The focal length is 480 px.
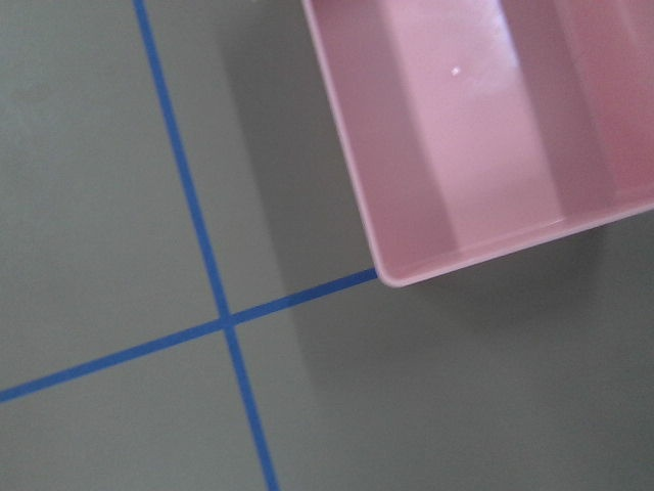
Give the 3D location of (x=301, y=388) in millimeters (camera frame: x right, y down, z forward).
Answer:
(-22, 123, 417)

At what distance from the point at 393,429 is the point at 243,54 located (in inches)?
14.21

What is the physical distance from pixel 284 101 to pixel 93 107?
176 mm

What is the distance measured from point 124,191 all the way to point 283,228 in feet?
0.488

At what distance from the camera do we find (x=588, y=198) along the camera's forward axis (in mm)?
419

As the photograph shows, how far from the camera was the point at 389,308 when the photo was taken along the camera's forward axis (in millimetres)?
419

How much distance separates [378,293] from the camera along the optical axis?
420 millimetres

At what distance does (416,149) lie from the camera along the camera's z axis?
1.393ft

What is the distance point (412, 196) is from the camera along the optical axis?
42.2cm

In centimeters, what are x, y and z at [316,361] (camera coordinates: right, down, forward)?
(-1.0, 10.0, 41.8)

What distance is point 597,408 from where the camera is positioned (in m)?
0.410

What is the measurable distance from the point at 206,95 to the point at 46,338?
0.857 ft

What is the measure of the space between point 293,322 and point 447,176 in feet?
0.617

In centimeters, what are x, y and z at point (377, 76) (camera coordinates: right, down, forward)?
(4.5, -15.5, 43.0)

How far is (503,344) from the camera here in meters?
0.414

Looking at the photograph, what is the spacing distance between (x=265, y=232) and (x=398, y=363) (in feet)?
0.540

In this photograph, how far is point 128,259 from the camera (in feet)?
1.399

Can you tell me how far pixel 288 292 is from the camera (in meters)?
0.422

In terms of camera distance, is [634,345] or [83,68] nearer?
[634,345]
